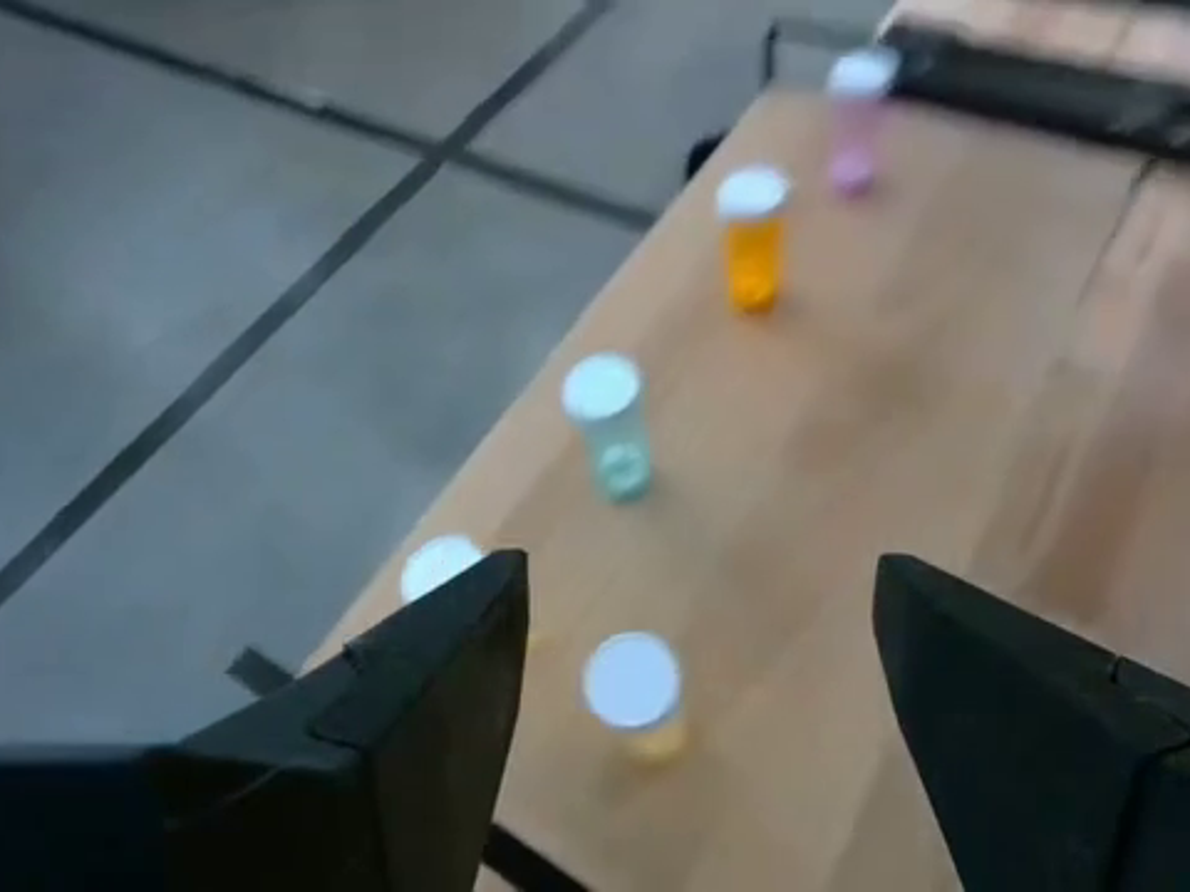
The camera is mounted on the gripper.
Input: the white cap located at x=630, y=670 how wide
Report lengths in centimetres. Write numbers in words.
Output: Three centimetres
